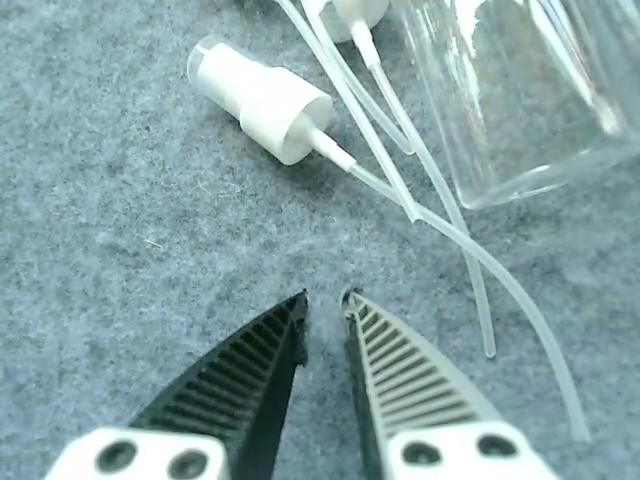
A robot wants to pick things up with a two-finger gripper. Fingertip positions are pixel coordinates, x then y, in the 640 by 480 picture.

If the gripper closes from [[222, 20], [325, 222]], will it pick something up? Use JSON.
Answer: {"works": true}

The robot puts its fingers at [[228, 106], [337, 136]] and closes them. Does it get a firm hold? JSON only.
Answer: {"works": false, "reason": "too_narrow"}

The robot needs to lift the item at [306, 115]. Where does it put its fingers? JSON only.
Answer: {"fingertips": [[176, 89], [398, 156]]}

